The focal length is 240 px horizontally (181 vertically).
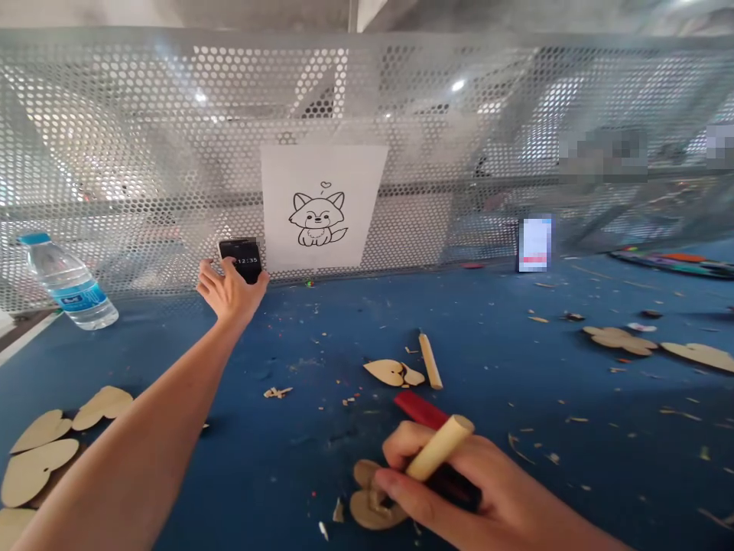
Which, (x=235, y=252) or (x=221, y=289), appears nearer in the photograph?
(x=221, y=289)

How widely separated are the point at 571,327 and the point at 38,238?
844 millimetres

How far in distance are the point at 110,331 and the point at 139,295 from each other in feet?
0.427

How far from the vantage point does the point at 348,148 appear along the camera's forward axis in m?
0.406

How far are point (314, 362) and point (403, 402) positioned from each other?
117mm

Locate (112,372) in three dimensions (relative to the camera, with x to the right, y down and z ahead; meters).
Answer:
(-0.339, 0.182, 0.240)

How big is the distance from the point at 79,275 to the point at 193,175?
1.011 ft

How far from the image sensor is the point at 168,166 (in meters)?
0.370

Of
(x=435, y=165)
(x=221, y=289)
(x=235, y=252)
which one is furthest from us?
(x=435, y=165)

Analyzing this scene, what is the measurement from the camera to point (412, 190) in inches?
20.37

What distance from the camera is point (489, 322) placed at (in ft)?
1.661

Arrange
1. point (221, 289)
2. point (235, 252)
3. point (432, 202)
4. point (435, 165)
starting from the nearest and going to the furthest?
point (221, 289) < point (235, 252) < point (435, 165) < point (432, 202)

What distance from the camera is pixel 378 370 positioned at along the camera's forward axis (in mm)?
343

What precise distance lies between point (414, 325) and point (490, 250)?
1.482ft

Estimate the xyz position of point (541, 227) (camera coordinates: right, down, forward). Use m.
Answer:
(0.383, -0.152, 0.758)

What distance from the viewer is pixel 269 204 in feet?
1.300

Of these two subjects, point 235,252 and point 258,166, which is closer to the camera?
point 258,166

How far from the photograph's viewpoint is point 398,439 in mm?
192

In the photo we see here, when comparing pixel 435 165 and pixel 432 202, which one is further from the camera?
pixel 432 202

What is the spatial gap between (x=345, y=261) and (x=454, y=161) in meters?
0.304

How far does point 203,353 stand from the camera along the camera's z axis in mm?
215

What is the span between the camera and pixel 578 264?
84.3cm

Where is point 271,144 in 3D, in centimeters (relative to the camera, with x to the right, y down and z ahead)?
(-14.2, -26.9, 34.7)
